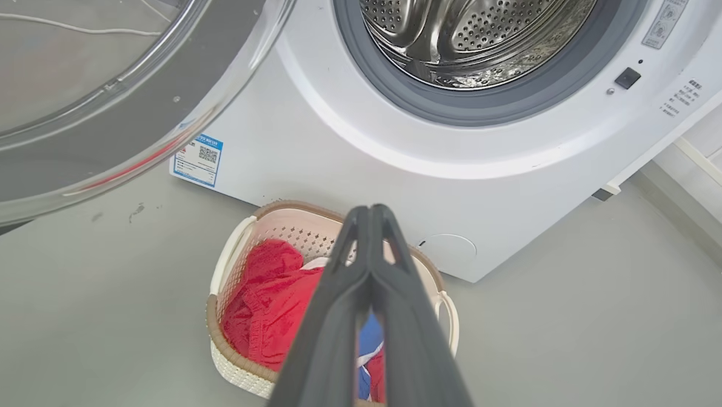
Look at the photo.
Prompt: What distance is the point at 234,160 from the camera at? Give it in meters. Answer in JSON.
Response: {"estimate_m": 0.569}

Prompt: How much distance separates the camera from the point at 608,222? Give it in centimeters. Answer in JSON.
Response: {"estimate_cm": 118.3}

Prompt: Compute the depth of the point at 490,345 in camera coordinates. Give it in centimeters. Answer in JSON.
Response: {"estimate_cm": 68.9}

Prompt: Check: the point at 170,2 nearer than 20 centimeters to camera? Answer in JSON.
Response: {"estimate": false}

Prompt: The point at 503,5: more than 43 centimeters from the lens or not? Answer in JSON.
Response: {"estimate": true}

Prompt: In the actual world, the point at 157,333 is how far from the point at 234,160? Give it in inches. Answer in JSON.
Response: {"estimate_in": 10.2}

